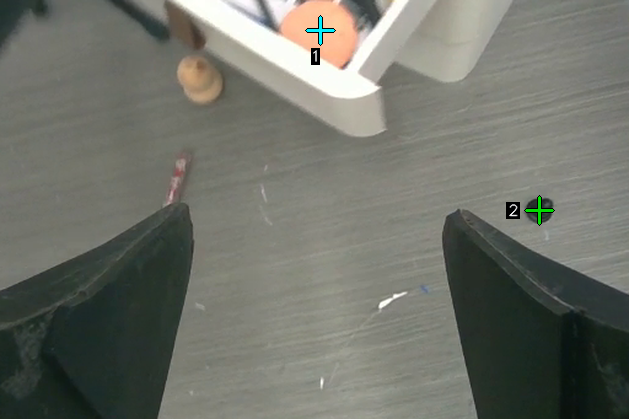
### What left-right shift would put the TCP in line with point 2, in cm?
18.3 cm right

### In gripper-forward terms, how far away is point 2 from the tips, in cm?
16.9 cm

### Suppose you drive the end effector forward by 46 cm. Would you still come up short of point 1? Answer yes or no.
no

